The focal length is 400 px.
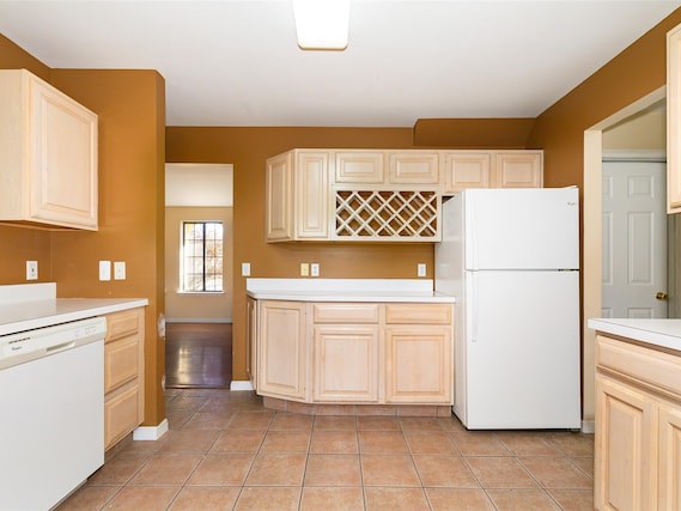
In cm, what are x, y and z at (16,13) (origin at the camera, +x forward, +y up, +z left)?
(201, 124, 167)

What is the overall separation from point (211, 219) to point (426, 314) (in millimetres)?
5699

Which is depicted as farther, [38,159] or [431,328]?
[431,328]

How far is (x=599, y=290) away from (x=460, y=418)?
1310 millimetres

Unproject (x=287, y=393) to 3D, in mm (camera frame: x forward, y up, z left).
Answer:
(3065, -1051, 405)

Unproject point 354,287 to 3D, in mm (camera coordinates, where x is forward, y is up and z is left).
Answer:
(3709, -297, -127)

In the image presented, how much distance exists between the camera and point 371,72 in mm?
2686

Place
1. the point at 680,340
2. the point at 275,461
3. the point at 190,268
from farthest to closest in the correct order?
the point at 190,268 → the point at 275,461 → the point at 680,340

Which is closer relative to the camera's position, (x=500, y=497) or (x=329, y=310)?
(x=500, y=497)

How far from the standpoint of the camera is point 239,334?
3682 mm

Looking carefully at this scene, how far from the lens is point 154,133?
8.52 ft

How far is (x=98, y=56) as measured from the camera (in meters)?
2.43

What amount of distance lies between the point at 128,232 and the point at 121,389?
3.19 ft

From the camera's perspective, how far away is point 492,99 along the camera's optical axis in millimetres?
3176

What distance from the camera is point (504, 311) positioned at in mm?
2763

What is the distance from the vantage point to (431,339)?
302cm

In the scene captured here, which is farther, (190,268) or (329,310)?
(190,268)

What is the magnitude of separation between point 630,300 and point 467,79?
2.13m

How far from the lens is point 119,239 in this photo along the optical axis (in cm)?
257

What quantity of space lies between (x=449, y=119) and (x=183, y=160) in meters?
2.42

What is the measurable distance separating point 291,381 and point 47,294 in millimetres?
1736

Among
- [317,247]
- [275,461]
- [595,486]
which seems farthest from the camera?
[317,247]

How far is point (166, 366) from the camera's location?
14.5ft
